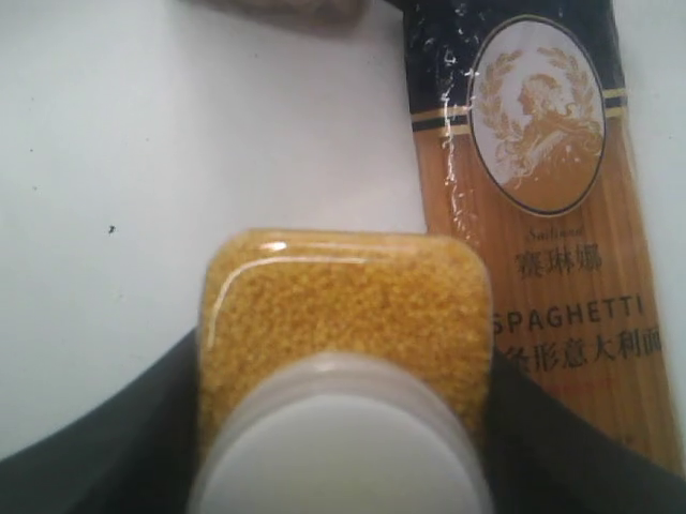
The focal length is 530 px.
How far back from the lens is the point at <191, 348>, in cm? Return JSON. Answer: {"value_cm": 10.3}
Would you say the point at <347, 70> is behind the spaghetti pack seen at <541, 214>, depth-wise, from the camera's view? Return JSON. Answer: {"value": true}
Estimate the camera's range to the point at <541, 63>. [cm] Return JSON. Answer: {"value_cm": 21.5}
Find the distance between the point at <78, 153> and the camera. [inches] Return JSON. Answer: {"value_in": 9.4}
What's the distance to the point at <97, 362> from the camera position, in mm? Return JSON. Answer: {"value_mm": 230}
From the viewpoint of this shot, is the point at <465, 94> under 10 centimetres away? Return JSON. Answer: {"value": false}
